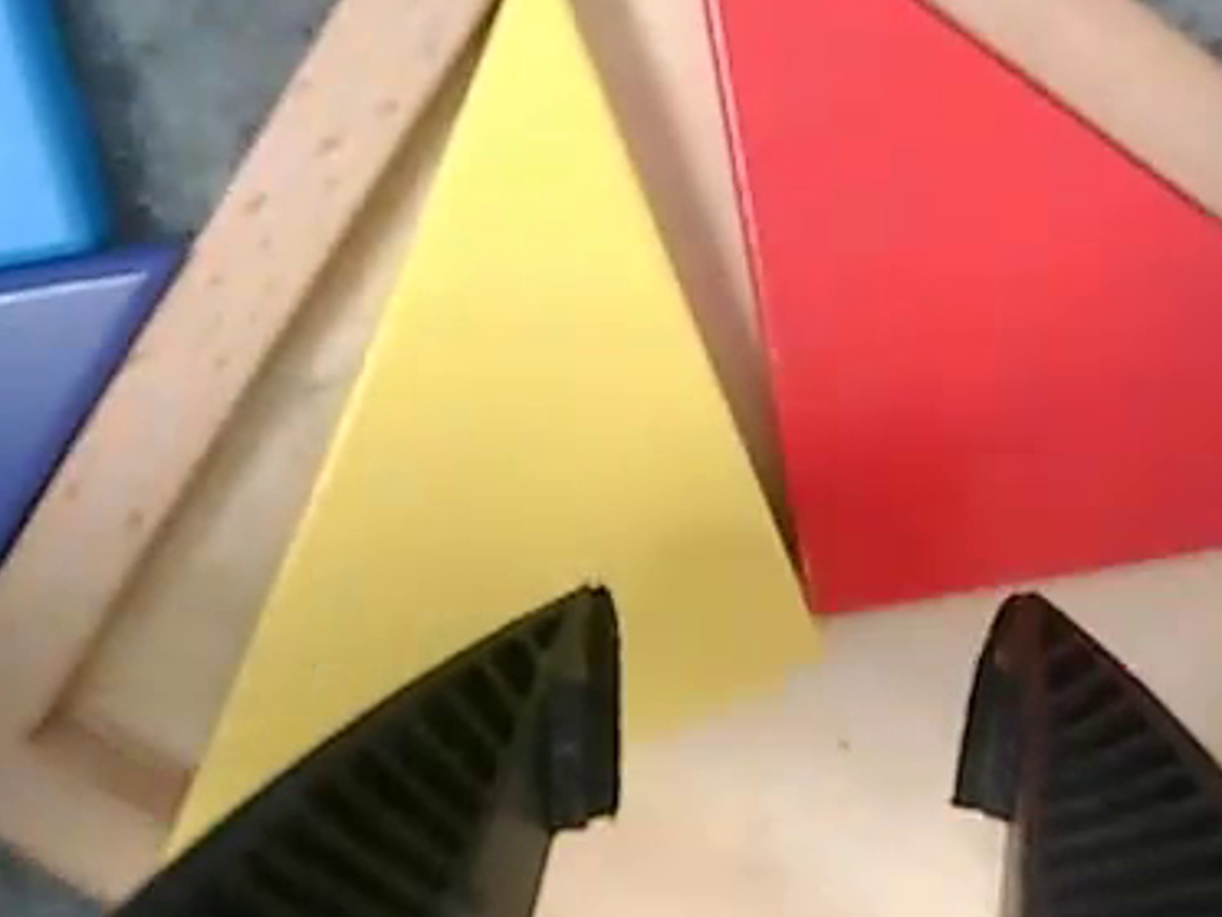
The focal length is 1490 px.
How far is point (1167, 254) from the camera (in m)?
0.14
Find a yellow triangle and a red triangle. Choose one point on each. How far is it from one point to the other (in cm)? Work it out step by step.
Yellow triangle: pixel (537, 442), depth ≈ 14.5 cm
Red triangle: pixel (1042, 369), depth ≈ 14.2 cm
Gap in the image plane ≈ 4.9 cm
Depth gap = 14.5 - 14.2 = 0.3 cm
Straight-line distance = √(gap in the image plane² + depth gap²) = √(4.9² + 0.3²) = 4.9 cm
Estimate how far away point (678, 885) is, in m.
0.16
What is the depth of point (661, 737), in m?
0.16
